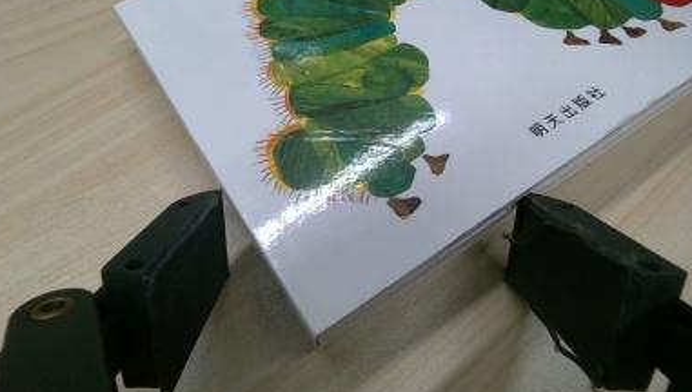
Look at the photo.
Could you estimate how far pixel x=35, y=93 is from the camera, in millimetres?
133 millimetres
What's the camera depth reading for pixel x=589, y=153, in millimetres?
94 millimetres
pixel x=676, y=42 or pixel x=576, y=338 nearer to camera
Pixel x=576, y=338
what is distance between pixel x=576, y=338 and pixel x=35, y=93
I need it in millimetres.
173 millimetres
